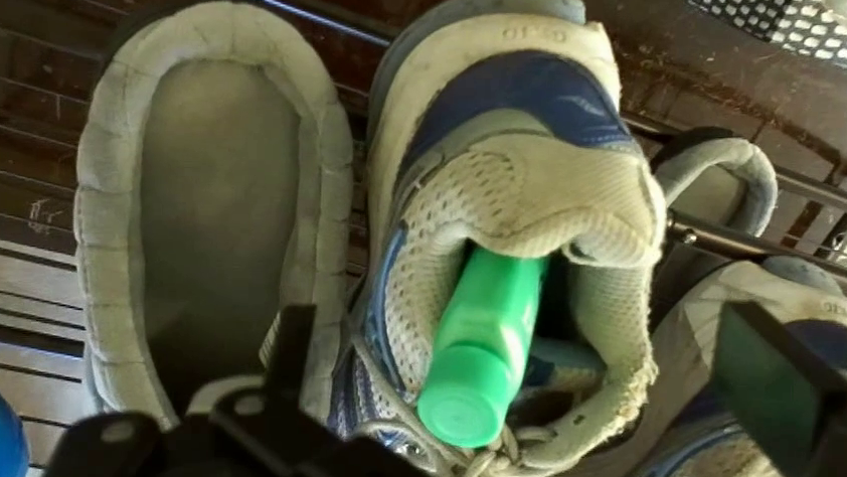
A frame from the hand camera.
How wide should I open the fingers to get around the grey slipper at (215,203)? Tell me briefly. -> About 0.087 meters across.
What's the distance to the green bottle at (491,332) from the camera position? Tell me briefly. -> About 0.194 meters.
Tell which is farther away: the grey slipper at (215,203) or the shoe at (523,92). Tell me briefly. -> the grey slipper
